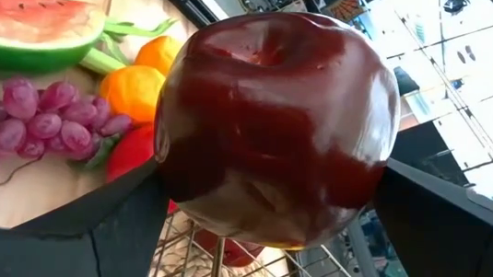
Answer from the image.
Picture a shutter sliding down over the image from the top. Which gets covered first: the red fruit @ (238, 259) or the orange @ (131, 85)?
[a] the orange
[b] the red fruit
[a] the orange

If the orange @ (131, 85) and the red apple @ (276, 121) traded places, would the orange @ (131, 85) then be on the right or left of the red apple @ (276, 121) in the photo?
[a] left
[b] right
[b] right

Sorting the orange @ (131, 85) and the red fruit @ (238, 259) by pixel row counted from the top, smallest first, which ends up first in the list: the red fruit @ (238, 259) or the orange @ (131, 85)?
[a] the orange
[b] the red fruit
[a] the orange

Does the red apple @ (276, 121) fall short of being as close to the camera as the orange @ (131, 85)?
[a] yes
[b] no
[b] no

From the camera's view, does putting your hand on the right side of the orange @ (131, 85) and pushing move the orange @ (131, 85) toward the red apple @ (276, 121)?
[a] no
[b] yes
[a] no

